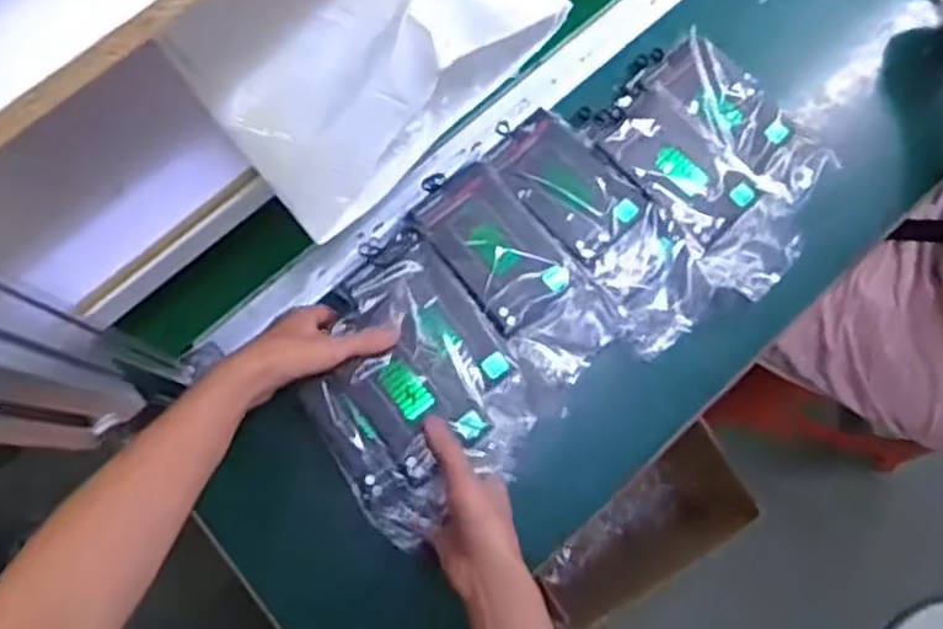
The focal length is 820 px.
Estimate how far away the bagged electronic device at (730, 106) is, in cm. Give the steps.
Endpoints: (649, 55), (819, 175)
Actual size ≈ 20.0 cm
Size in the image = √((819 - 649)² + (175 - 55)²) = 208 px
Depth = focal length · actual size / size in the image = 820 · 20.0 / 208 = 78.8 cm
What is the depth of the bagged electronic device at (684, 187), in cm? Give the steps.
Endpoints: (624, 96), (779, 279)
Actual size ≈ 22.2 cm
Size in the image = √((779 - 624)² + (279 - 96)²) = 240 px
Depth = focal length · actual size / size in the image = 820 · 22.2 / 240 = 75.8 cm
